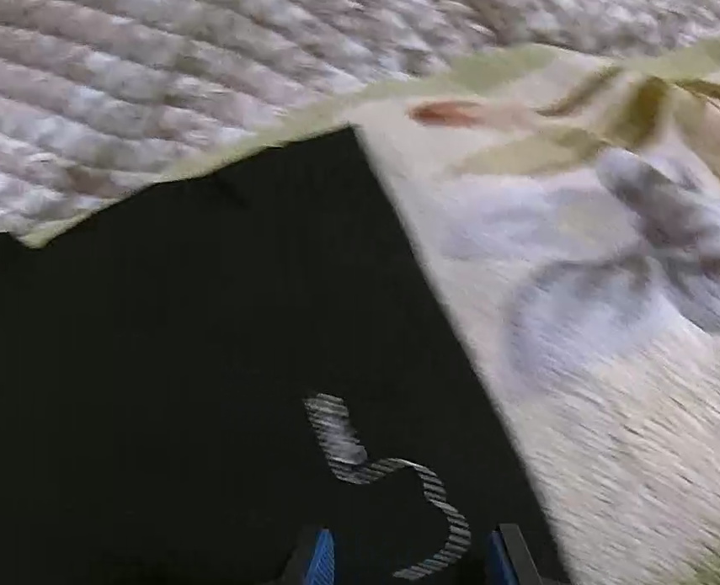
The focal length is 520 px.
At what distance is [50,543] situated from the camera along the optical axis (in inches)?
6.29

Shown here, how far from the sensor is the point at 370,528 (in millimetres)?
142

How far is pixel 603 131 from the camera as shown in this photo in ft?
1.052

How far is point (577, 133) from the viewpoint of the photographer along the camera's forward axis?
0.315 meters

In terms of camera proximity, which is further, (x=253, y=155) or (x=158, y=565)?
(x=253, y=155)

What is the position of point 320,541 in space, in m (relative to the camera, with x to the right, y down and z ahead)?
(-0.009, 0.052, 0.101)

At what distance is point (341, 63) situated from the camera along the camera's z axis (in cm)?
46.6

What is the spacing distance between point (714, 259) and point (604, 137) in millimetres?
152

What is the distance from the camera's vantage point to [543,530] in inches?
5.28

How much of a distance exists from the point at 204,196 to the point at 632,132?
288 millimetres

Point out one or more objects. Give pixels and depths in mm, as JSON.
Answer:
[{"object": "blanket", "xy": [705, 383], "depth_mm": 145}]

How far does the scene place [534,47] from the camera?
16.52 inches

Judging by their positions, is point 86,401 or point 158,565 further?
point 86,401

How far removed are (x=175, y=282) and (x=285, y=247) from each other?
6.2 centimetres

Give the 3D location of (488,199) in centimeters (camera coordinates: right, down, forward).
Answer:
(6.6, -5.1, 26.4)

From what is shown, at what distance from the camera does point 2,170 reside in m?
0.411

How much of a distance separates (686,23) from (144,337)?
674 mm

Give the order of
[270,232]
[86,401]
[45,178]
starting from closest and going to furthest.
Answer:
1. [86,401]
2. [270,232]
3. [45,178]
